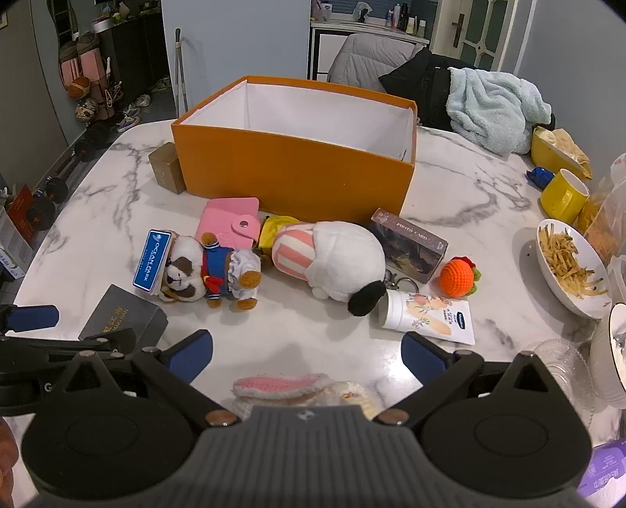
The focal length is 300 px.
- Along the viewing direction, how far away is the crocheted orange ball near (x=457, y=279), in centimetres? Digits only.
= 29.0
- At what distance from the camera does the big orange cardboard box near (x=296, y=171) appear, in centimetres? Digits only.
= 31.6
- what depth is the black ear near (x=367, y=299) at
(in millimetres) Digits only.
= 260
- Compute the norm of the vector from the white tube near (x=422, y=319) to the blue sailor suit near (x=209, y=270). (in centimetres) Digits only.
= 21.1
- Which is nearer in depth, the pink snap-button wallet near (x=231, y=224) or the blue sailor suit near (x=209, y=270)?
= blue sailor suit
